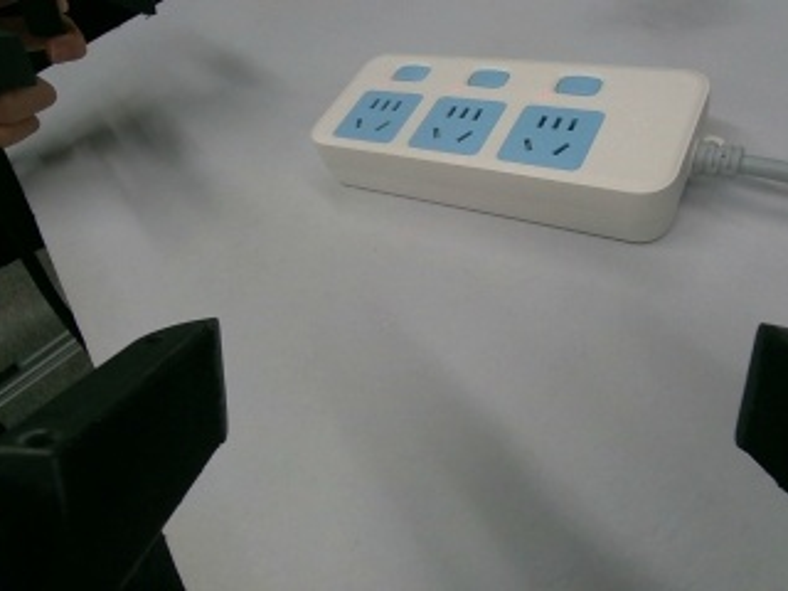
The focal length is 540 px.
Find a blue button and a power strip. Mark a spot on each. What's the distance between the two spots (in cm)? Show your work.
Blue button: pixel (577, 84), depth ≈ 22.5 cm
Power strip: pixel (550, 144), depth ≈ 20.9 cm
Offset in the image plane ≈ 3.3 cm
Depth offset = 22.5 − 20.9 = 1.6 cm
Distance = √(offset in the image plane² + depth offset²) = √(3.3² + 1.6²) = 3.7 cm
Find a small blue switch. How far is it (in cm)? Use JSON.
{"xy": [410, 72], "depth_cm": 26.5}
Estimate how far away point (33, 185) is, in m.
0.363
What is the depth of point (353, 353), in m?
0.215
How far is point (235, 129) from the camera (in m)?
0.335
